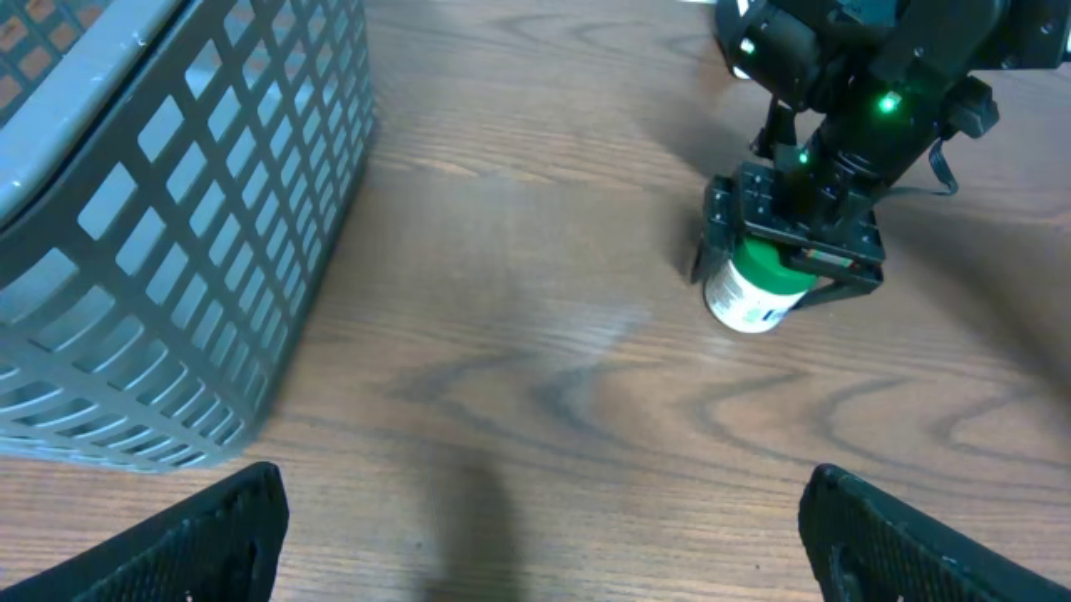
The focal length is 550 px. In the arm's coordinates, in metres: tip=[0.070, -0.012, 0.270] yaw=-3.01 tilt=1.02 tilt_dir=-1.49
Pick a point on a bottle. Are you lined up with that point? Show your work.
Bottle: at (753, 291)
Where the gripper would land if lowered vertically: (497, 600)
Gap right in the picture ~ 0.173 m
Gap up in the picture ~ 0.196 m
Picture right, in the arm's axes = (cos(yaw), sin(yaw)) = (cos(-3.01), sin(-3.01)) = (-0.991, -0.131)
Picture up, in the arm's axes = (-sin(yaw), cos(yaw)) = (0.131, -0.991)
Move = gap right * picture right + gap up * picture up = 0.173 * (-0.991, -0.131) + 0.196 * (0.131, -0.991) = (-0.146, -0.217) m
Goal = tip + move = (0.070, -0.012) + (-0.146, -0.217) = (-0.076, -0.229) m
Length of the move = sqrt((-0.146)**2 + (-0.217)**2) = 0.262 m
Lined up (within 0.02 m)? 0.262 >= 0.02, so no
